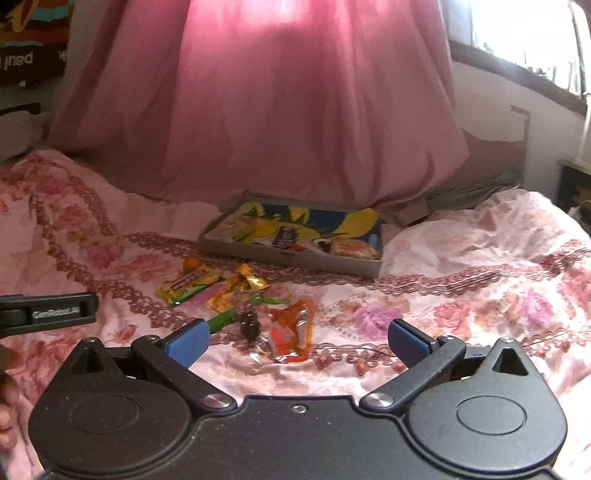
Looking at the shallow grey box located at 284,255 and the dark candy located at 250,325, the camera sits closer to the dark candy.
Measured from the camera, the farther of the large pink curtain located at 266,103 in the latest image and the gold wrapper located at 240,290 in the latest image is the large pink curtain.
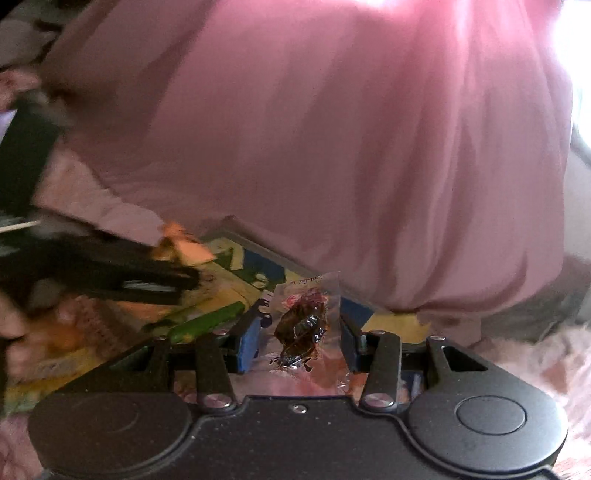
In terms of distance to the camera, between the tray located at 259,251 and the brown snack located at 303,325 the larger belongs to the tray.
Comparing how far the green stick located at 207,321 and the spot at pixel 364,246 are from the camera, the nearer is the green stick located at 207,321.
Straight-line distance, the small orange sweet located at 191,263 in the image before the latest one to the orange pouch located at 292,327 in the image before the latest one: 24.3 cm.
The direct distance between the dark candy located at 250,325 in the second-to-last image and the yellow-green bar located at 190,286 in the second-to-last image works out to 14.1 cm.
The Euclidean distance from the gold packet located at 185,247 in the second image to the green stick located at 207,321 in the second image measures 7.4 cm.
